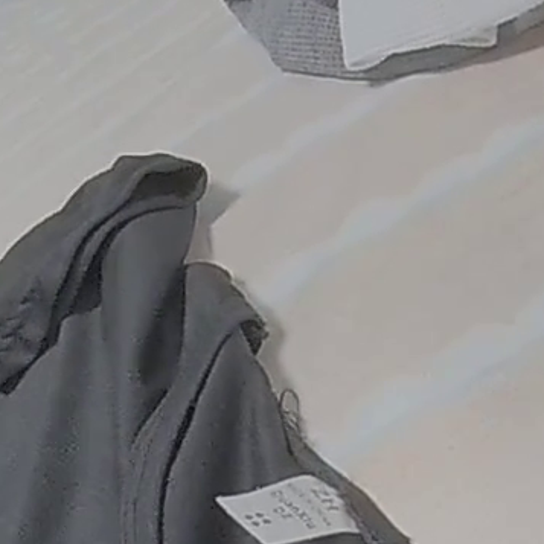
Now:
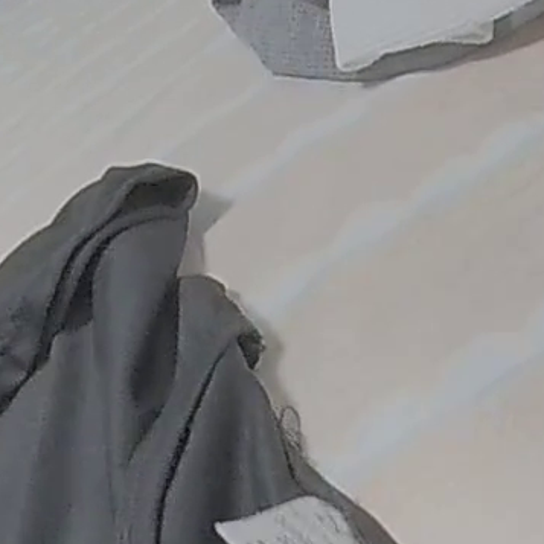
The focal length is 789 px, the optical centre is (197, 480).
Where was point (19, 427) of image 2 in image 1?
[26, 405]
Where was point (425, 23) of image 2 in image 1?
[431, 26]
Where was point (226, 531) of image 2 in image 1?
[226, 503]
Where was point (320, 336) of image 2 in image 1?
[321, 323]
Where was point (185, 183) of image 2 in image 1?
[194, 174]
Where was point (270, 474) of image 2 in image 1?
[269, 453]
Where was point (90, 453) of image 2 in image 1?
[96, 430]
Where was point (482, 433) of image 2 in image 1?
[471, 418]
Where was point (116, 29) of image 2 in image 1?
[129, 22]
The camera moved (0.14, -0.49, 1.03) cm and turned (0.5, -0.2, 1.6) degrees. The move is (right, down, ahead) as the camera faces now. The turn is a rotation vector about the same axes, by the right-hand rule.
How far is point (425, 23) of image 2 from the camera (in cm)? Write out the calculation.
Same point in image 1: (431, 26)
Lens distortion: too large to triangulate
Depth by eye ≈ 26.7 cm
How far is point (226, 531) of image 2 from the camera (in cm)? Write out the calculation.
Same point in image 1: (226, 503)
Lens distortion: small
Corrected for the turn = (226, 503) rotated by (-0.5, 0.2, -1.6) degrees = (229, 509)
Shift in y = 509 - 531 = -22 px
Pixels from centre = 509 - 480 = 29 px
Depth = (focal length · move down - pixels from centre · move ahead) / shift = (789 · (-0.49) - 29 · 1.03) / (-22) = (-386.61 - 29.87) / (-22) = -416.48 / (-22) = 18.9 cm
